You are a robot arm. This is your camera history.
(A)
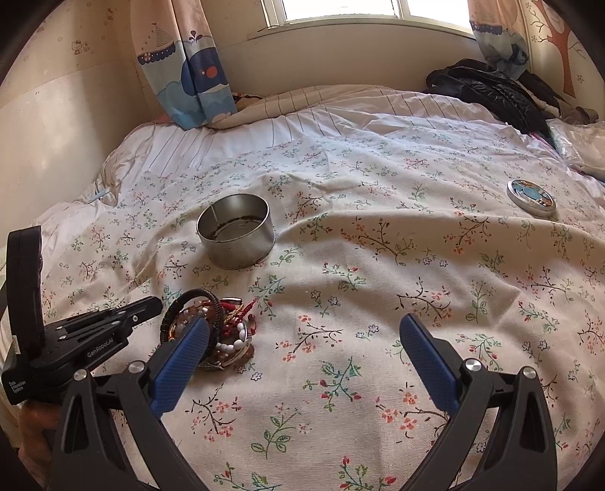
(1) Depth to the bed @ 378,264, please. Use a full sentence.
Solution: From the lens, the bed @ 378,264 is about 230 mm away.
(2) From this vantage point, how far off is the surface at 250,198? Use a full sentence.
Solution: The surface at 250,198 is at a depth of 319 mm.
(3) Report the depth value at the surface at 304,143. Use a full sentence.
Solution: The camera's distance to the surface at 304,143 comes out to 533 mm.
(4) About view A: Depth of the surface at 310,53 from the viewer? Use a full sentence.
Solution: The surface at 310,53 appears at a camera distance of 770 mm.
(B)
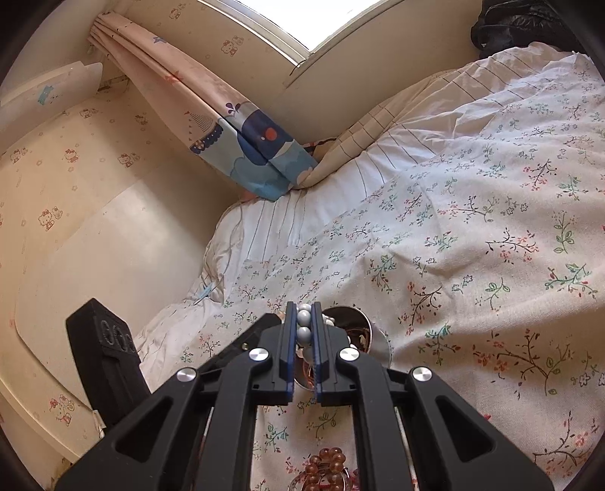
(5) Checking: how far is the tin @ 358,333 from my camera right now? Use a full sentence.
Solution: The range from the camera to the tin @ 358,333 is 238 mm.
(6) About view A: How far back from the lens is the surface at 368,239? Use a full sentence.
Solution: The estimated depth of the surface at 368,239 from the camera is 259 mm.
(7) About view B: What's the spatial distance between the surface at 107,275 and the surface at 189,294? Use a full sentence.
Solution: A straight line from the surface at 107,275 to the surface at 189,294 would be 358 mm long.
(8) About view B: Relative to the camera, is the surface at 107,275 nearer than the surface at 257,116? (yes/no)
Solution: yes
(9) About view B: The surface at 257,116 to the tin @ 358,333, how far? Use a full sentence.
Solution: distance from the surface at 257,116 to the tin @ 358,333 is roughly 930 mm
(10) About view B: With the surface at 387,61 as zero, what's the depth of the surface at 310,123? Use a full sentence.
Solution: Taking the surface at 387,61 as the reference, the surface at 310,123 is farther away by 289 mm.
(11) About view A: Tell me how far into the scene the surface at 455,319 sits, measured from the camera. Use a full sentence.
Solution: The camera is separated from the surface at 455,319 by 177 mm.
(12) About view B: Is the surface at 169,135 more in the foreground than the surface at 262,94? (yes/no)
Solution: no
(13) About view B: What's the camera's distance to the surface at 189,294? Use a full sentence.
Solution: Looking through the camera, the surface at 189,294 is about 827 mm away.
